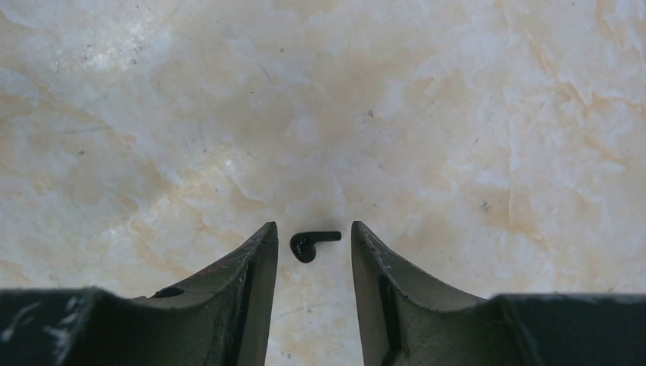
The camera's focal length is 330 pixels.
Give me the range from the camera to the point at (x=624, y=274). 24.4 centimetres
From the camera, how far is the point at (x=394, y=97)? 20.3 centimetres
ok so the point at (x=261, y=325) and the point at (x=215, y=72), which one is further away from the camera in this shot the point at (x=215, y=72)
